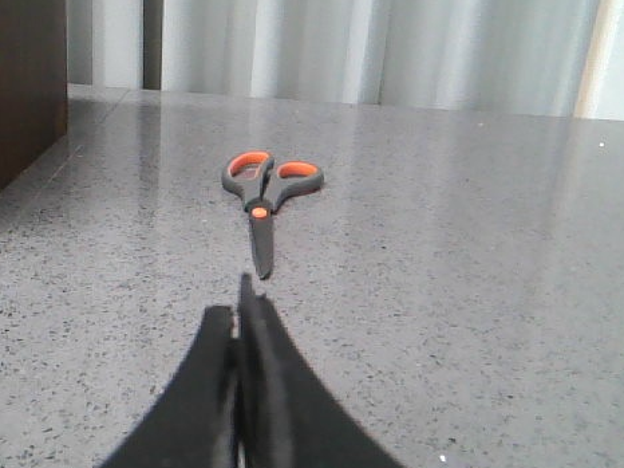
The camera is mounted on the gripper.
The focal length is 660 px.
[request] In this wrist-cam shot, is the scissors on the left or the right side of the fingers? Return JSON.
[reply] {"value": "right"}
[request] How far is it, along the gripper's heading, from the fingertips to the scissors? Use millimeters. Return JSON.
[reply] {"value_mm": 333}
